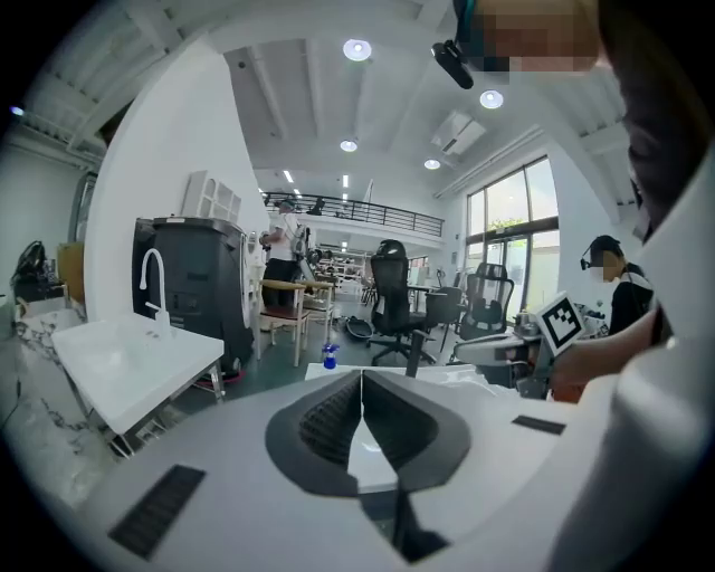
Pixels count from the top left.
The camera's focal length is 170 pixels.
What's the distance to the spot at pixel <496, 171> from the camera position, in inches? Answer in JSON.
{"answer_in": 142.4}
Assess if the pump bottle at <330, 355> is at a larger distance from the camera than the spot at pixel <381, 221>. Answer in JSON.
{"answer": false}
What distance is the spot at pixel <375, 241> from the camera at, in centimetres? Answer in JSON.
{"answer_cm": 631.9}
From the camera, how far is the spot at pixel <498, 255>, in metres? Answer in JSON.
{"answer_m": 4.101}
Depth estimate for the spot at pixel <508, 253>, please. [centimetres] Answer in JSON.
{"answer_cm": 375.2}
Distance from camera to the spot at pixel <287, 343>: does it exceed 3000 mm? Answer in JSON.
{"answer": false}
